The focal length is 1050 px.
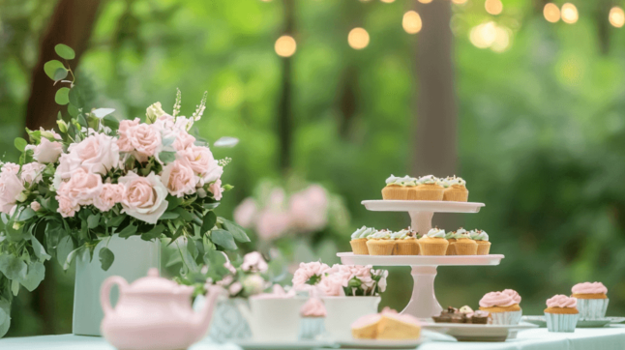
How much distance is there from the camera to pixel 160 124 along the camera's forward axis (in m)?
2.57

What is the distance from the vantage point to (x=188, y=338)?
6.89ft

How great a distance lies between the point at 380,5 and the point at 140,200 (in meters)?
12.1

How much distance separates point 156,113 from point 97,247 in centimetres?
38

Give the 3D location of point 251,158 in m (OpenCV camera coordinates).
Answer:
(-0.86, -0.24, 14.76)

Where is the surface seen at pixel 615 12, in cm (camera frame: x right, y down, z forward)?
(184, -99, 632)

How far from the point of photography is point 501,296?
2.95 meters

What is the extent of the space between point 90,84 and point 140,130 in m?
3.39

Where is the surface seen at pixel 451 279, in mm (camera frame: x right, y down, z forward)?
(1742, 1317, 13171)

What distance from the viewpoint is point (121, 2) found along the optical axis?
705cm

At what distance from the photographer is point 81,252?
2.64 metres

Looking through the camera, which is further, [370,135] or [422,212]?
[370,135]

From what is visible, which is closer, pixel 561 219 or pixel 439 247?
pixel 439 247

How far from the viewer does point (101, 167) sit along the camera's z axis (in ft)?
8.10

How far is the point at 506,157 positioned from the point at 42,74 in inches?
325

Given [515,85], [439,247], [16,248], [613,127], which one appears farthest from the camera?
[515,85]

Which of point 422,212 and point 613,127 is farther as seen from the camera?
point 613,127

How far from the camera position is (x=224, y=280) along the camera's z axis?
2218 mm

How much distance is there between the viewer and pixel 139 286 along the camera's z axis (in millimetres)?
2089

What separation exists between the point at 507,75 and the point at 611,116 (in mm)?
2744

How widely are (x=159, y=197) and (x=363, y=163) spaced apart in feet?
39.3

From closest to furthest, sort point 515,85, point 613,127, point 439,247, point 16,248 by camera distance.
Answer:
point 16,248 → point 439,247 → point 613,127 → point 515,85

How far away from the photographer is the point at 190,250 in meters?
2.82
